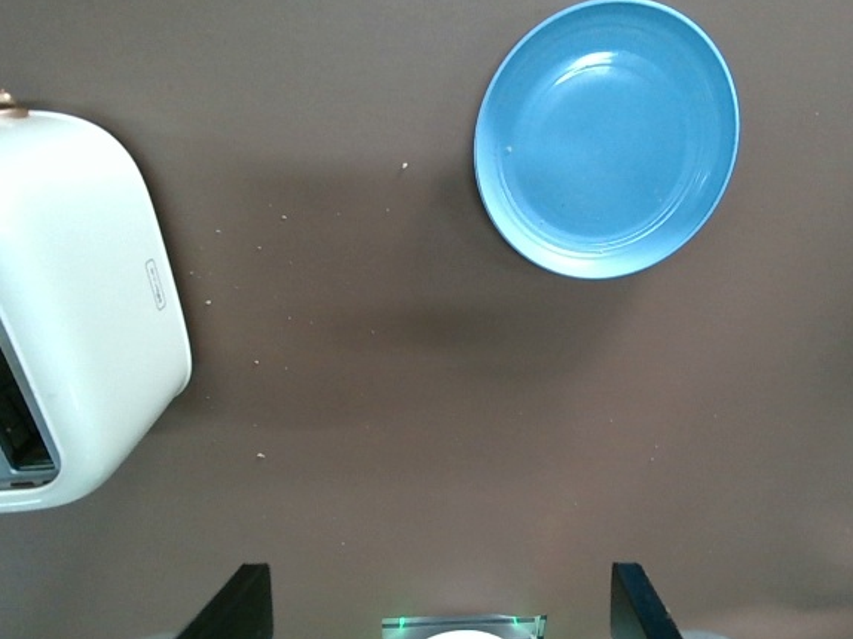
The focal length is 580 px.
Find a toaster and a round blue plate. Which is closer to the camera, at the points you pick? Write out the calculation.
Toaster: at (94, 336), depth: about 34.5 cm
Round blue plate: at (610, 124), depth: about 43.4 cm
Depths: 34.5 < 43.4
Closer to the camera: toaster
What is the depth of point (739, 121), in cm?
41.9
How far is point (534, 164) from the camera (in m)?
0.443
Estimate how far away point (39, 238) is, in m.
0.307
